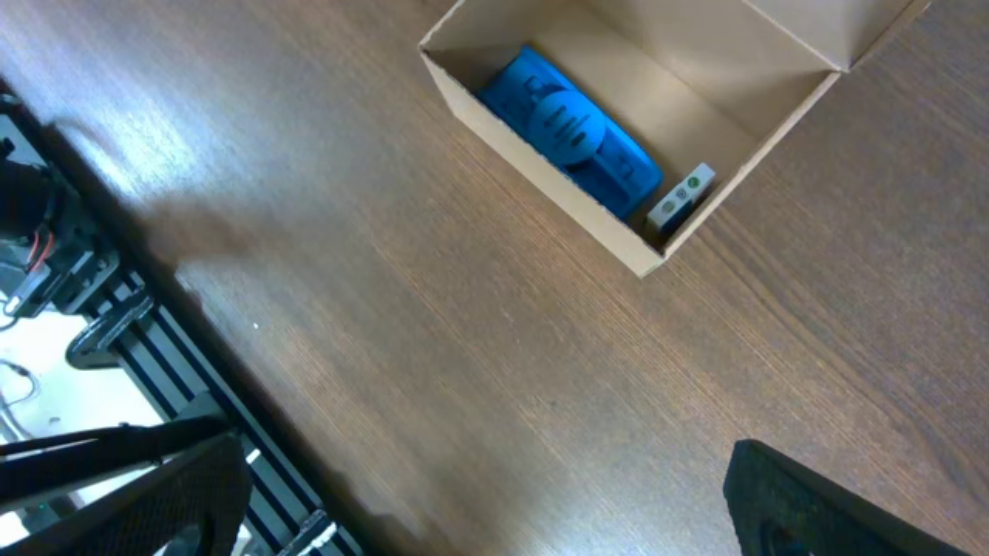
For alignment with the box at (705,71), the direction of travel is right.
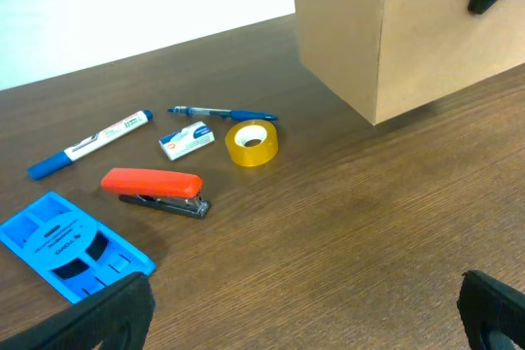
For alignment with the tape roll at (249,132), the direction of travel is left.
